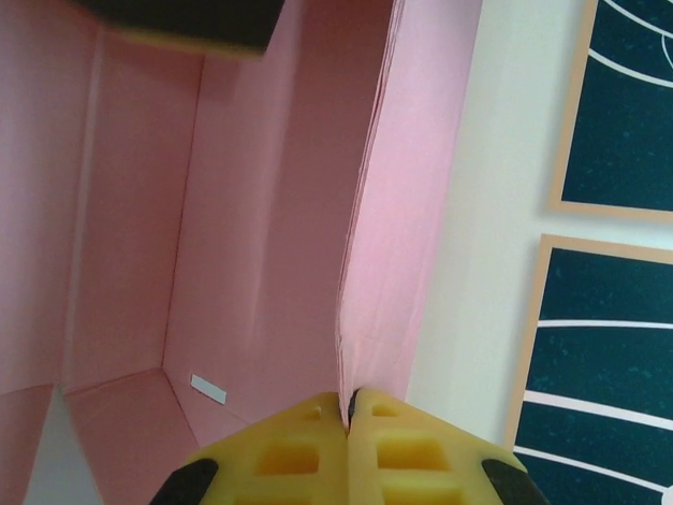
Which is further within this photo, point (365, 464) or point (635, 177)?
point (635, 177)

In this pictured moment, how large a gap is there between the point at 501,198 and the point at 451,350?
16.1cm

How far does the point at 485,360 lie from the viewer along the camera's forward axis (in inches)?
16.47

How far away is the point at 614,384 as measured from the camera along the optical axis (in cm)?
36.7

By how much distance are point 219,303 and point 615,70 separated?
0.377 meters

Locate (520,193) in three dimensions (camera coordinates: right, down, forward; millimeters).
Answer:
(174, -55, 399)

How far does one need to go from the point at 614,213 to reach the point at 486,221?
0.350ft

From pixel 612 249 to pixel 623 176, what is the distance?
0.063 metres

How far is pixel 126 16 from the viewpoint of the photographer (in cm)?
9.5

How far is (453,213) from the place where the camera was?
0.427m

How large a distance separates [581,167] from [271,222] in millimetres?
304

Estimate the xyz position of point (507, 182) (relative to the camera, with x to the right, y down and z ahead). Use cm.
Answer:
(16.3, -6.7, 40.4)

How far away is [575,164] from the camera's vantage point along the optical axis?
37.7cm

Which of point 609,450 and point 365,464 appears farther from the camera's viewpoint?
point 609,450

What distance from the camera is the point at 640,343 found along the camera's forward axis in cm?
35.7

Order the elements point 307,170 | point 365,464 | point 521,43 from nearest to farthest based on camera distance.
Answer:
1. point 365,464
2. point 307,170
3. point 521,43

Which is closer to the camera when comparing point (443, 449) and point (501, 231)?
point (443, 449)

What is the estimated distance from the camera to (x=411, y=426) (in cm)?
7.2

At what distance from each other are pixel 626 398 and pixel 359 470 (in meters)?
0.404

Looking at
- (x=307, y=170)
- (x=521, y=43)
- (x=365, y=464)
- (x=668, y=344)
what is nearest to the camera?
(x=365, y=464)

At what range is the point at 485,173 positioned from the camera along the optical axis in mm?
413

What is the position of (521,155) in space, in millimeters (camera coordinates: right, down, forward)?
(174, -91, 398)

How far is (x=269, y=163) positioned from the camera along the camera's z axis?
0.211m
